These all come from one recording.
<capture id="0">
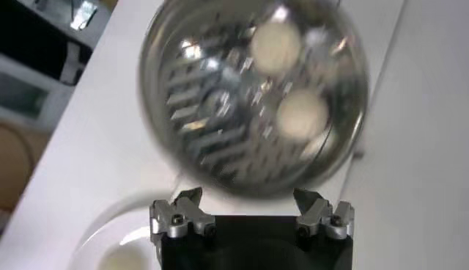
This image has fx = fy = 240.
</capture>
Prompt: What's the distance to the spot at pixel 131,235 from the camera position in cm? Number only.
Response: 45.2

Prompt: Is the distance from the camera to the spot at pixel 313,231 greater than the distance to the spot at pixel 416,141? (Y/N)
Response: N

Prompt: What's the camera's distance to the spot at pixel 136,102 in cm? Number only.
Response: 46.9

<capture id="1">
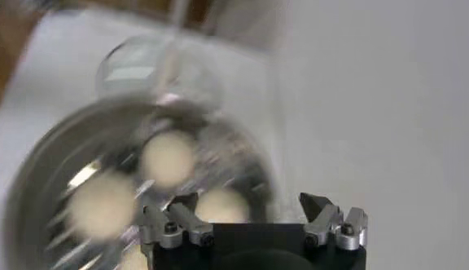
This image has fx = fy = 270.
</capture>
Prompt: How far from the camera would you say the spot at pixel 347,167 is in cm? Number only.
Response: 46.7

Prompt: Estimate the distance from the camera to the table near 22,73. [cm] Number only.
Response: 55.1

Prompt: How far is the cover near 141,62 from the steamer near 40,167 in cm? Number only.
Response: 41.9

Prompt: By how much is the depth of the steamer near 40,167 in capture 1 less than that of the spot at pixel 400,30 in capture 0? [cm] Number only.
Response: 26.5

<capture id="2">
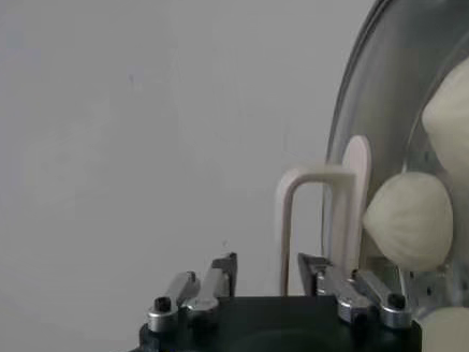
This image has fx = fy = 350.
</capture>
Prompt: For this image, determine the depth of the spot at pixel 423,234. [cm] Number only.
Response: 23.8

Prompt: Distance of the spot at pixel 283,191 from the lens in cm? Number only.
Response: 22.0

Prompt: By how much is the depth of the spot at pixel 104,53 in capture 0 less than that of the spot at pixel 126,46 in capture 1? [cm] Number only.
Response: 20.5

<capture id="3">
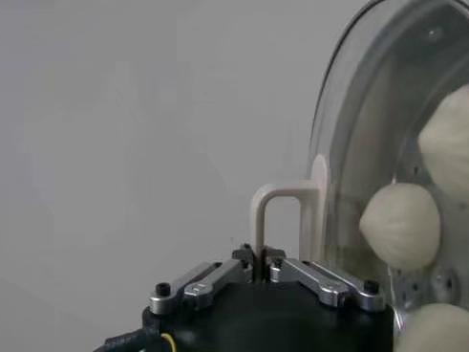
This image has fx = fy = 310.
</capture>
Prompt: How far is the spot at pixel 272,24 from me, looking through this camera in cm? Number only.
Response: 48.7

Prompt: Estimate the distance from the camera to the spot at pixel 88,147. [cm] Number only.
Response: 50.5

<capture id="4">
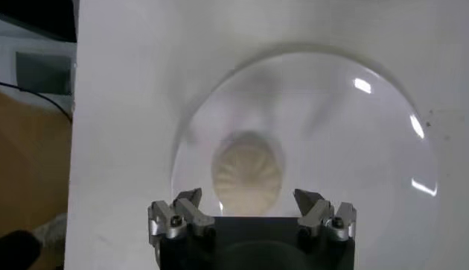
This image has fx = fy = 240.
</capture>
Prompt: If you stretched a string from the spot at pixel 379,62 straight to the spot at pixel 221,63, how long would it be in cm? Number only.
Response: 19.7

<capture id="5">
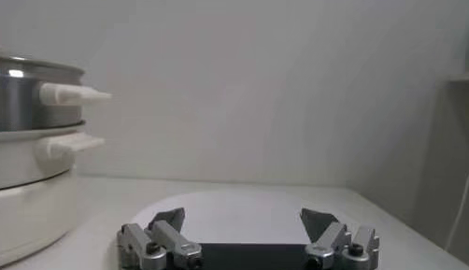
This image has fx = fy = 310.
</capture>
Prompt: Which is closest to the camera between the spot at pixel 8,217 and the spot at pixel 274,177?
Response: spot at pixel 8,217

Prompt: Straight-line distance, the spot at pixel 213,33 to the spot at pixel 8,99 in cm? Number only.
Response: 45.8

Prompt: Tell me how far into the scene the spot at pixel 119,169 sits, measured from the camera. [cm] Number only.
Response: 69.7

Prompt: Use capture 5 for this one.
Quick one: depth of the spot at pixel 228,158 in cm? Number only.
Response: 71.5

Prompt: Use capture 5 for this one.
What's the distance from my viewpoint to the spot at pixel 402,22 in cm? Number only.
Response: 70.3

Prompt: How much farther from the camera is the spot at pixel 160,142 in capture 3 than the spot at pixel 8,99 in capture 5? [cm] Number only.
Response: 20.5

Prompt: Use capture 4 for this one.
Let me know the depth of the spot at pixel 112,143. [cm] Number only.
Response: 29.1

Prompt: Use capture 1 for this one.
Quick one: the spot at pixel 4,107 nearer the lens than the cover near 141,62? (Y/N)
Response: Y

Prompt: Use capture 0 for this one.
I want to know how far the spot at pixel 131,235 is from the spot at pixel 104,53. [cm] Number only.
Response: 35.4

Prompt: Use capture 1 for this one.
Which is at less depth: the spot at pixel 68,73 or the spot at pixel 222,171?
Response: spot at pixel 222,171

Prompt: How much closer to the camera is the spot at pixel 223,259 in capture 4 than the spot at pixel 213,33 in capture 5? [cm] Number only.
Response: 54.8

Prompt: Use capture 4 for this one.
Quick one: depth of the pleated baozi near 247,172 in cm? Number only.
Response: 29.2

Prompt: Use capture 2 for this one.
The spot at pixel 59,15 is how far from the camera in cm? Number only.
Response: 49.0

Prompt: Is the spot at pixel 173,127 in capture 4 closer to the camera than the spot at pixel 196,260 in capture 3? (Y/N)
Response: Y

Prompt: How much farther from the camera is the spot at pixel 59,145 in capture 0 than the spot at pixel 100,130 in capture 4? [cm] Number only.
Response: 15.4

